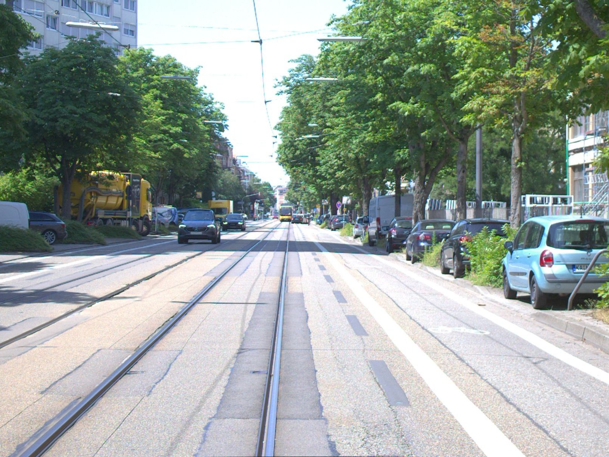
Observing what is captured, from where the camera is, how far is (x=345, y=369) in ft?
41.9

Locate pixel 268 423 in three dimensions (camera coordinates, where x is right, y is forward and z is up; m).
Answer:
(-0.26, 9.52, -1.41)

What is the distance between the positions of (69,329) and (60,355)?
9.34ft

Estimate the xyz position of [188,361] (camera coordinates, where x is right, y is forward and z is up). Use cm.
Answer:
(-118, 1335, -135)

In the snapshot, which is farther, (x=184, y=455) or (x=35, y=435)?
(x=35, y=435)

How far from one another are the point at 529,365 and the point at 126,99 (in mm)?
58350

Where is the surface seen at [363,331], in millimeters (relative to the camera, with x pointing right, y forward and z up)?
(763, 16814, -1316)

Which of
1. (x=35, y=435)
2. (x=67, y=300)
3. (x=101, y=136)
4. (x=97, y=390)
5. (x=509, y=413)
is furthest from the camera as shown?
(x=101, y=136)

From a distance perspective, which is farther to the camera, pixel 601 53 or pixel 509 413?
pixel 601 53

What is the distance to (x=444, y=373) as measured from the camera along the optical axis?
12.6m

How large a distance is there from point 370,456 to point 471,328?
9.74 metres

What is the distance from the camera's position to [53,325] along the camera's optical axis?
17.3 m

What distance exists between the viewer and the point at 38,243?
45757mm

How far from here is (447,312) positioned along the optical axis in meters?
20.9

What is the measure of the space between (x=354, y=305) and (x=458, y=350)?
21.7ft

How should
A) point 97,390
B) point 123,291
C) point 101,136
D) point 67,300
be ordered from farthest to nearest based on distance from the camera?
point 101,136 > point 123,291 > point 67,300 > point 97,390

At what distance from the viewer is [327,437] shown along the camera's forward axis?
9.01 m

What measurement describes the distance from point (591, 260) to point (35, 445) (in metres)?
14.7

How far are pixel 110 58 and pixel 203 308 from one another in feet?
165

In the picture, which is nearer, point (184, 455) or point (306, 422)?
point (184, 455)

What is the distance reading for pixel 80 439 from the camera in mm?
8701

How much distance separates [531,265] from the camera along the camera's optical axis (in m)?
23.3

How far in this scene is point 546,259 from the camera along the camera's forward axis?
21875mm
